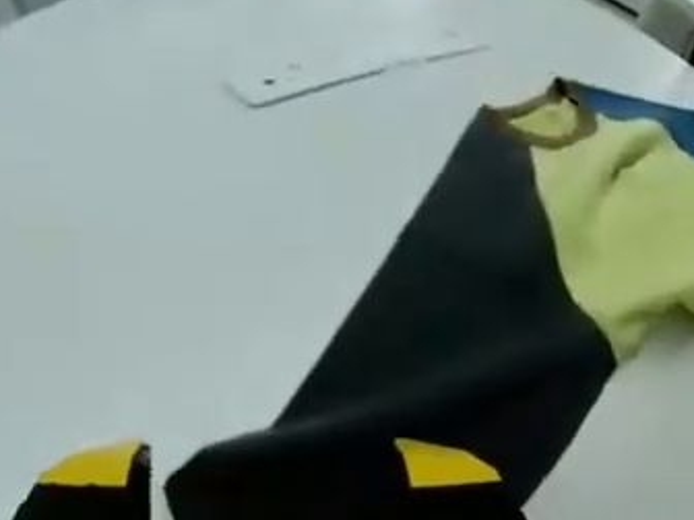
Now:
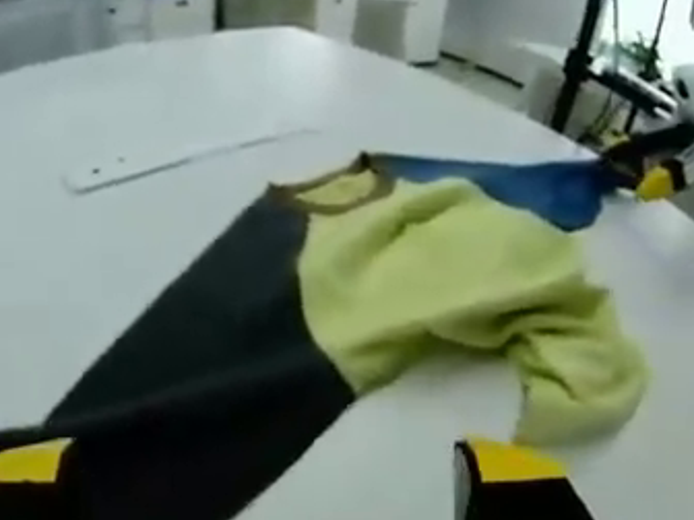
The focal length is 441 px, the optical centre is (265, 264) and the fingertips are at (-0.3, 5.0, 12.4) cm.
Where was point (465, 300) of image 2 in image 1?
out of view
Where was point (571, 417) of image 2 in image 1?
out of view
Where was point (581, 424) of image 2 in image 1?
out of view
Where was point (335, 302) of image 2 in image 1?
[585, 254]
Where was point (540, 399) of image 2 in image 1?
out of view
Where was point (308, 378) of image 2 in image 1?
[580, 349]
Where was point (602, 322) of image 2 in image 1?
out of view
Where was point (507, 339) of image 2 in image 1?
out of view
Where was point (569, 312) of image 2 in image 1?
out of view
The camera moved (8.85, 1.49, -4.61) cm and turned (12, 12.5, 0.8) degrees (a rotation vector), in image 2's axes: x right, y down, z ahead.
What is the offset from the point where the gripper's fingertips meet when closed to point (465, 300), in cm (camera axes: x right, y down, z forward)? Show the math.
In image 1: out of view, so can't triangulate
Depth by eye ~ 23.7 cm
Right of the camera ~ 11.7 cm
Down from the camera ~ 2.1 cm
Offset = (right, down, depth) - fingertips = (11.7, 2.1, 23.7) - (-0.3, 5.0, 12.4) = (12.0, -2.9, 11.3) cm
If I closed now, would that point be between the fingertips? no
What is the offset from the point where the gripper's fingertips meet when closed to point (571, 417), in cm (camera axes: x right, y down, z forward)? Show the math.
In image 1: out of view, so can't triangulate
Depth by eye ~ 19.2 cm
Right of the camera ~ 17.2 cm
Down from the camera ~ 8.6 cm
Offset = (right, down, depth) - fingertips = (17.2, 8.6, 19.2) - (-0.3, 5.0, 12.4) = (17.5, 3.6, 6.8) cm
If I closed now, would that point be between the fingertips? no
